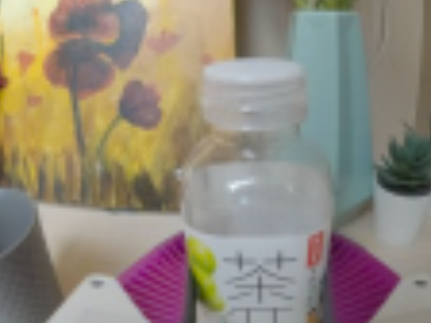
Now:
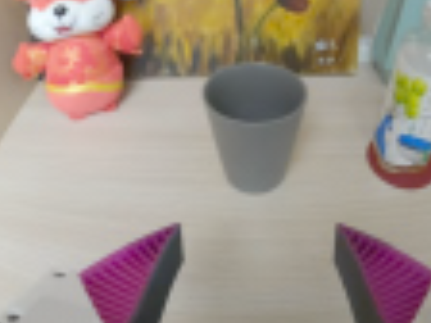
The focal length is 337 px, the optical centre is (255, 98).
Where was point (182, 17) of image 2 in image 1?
[26, 130]
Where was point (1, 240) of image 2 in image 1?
out of view
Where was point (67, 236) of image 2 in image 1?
out of view
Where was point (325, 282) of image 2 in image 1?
out of view
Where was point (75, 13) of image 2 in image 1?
out of view
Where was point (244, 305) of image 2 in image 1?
out of view
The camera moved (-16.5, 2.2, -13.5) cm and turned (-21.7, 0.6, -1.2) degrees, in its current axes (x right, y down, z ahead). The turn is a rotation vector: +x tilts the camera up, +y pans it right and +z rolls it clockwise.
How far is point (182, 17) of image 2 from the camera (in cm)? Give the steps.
In image 1: (26, 130)
Lens distortion: too large to triangulate
Depth ≈ 43.8 cm
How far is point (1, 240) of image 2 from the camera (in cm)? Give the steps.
In image 1: out of view, so can't triangulate
Depth ≈ 25.1 cm
